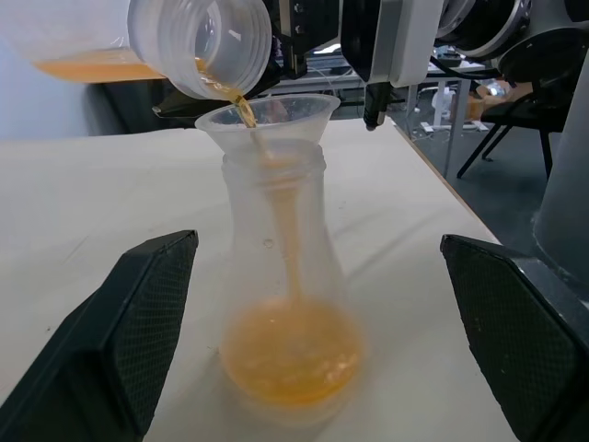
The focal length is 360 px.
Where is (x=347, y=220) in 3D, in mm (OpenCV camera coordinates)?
(51, -3, 345)

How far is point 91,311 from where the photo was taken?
6.1 centimetres

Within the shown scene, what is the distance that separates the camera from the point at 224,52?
5.70 inches

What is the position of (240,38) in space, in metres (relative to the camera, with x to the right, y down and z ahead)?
(-0.021, -0.074, 0.144)

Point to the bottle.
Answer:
[290,305]

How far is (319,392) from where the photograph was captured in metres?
0.187

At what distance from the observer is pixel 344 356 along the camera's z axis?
199mm

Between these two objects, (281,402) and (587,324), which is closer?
(587,324)

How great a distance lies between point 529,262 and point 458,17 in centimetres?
24.5

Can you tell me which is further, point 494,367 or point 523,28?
point 523,28

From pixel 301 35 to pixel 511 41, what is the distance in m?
0.193

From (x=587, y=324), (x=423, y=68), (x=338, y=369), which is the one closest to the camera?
(x=587, y=324)

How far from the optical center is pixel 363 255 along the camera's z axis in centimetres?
29.2

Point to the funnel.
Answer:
(268, 124)

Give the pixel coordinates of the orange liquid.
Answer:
(290, 354)

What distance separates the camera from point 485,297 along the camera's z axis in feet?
0.264

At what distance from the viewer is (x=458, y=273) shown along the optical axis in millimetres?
93

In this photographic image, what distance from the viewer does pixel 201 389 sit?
19.1 cm

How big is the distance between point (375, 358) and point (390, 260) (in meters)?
0.103
